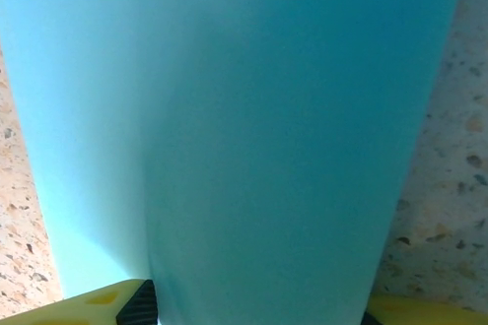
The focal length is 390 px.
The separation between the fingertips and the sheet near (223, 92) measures 0.051 m.
